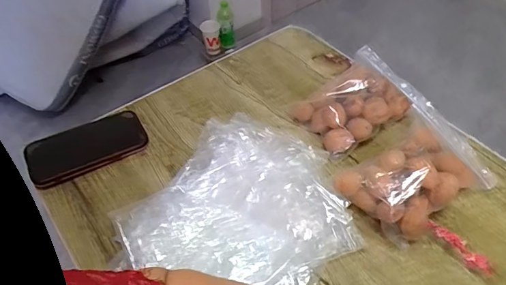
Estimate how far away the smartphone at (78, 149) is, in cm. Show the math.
Edge pixels: (27, 169), (144, 129)
Physical size across the line of sight ≈ 18.0 cm
Size in pixels = √((144 − 27)² + (169 − 129)²) = 124 px
Focal length ≈ 410 px
Depth = focal length × physical size ÷ size in pixels = 410 × 18.0 ÷ 124 = 59.5 cm
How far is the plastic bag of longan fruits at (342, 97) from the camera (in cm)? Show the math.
Edge pixels: (296, 122), (378, 56)
Physical size across the line of sight ≈ 16.2 cm
Size in pixels = √((378 − 296)² + (122 − 56)²) = 105 px
Depth = focal length × physical size ÷ size in pixels = 410 × 16.2 ÷ 105 = 63.3 cm
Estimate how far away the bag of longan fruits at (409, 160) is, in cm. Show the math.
Edge pixels: (359, 207), (444, 130)
Physical size across the line of sight ≈ 14.7 cm
Size in pixels = √((444 − 359)² + (207 − 130)²) = 115 px
Depth = focal length × physical size ÷ size in pixels = 410 × 14.7 ÷ 115 = 52.4 cm
